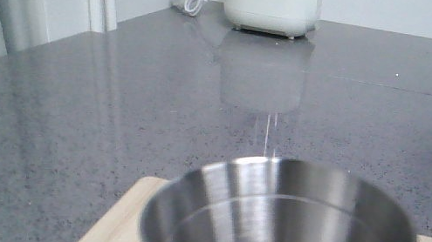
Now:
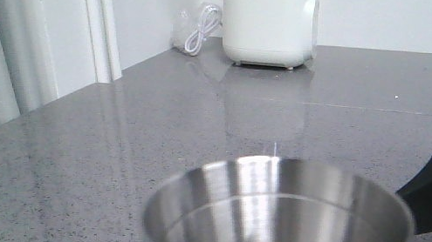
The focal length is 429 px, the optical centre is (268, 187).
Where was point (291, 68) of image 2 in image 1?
[292, 37]
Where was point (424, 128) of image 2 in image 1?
[423, 106]
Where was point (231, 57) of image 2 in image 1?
[232, 20]
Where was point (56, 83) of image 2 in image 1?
[47, 27]
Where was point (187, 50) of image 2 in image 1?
[186, 9]
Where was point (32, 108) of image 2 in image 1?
[20, 48]
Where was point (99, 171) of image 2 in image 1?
[86, 115]
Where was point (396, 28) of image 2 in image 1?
[401, 9]
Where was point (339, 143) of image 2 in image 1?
[336, 112]
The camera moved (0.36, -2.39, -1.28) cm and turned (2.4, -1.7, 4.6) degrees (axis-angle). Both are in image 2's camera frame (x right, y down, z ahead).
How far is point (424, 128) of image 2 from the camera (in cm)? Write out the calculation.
Match in image 1: (423, 106)
Lens distortion: small
Corrected for the turn = (423, 106) rotated by (-2.4, 1.7, -4.6) degrees = (430, 111)
Parallax in y = 111 − 128 = -17 px
Pixels from centre = 111 − 187 = -76 px
Depth = (focal length × move down − pixels from centre × move ahead) ÷ parallax = (429 × (-2.39) − (-76) × (-1.28)) ÷ (-17) = (-1025.31 − 97.28) ÷ (-17) = -1122.59 ÷ (-17) = 66.0 cm
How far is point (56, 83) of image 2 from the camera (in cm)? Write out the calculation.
Match in image 1: (47, 27)
Lens distortion: small
Corrected for the turn = (47, 27) rotated by (-2.4, 1.7, -4.6) degrees = (55, 66)
Parallax in y = 66 − 83 = -17 px
Pixels from centre = 66 − 187 = -121 px
Depth = (focal length × move down − pixels from centre × move ahead) ÷ parallax = (429 × (-2.39) − (-121) × (-1.28)) ÷ (-17) = (-1025.31 − 154.88) ÷ (-17) = -1180.19 ÷ (-17) = 69.4 cm
